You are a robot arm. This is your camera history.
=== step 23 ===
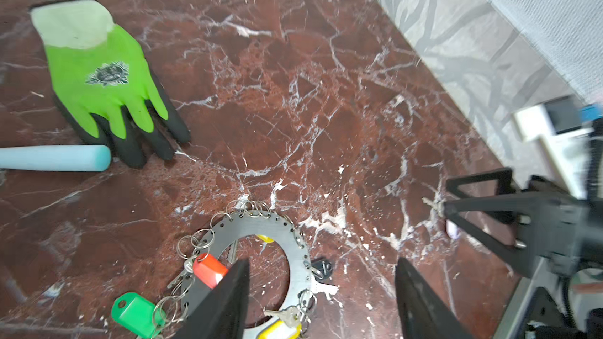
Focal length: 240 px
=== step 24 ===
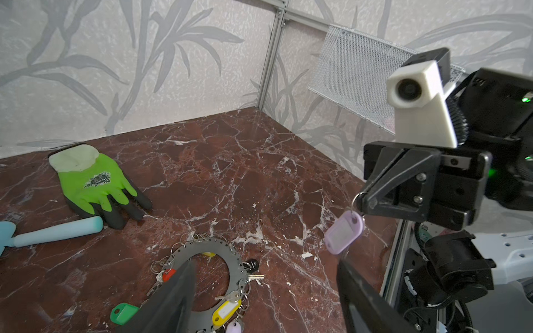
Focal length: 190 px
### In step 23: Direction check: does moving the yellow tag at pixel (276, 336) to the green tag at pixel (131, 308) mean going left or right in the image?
left

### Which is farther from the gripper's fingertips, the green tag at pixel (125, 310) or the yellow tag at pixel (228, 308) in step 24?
green tag

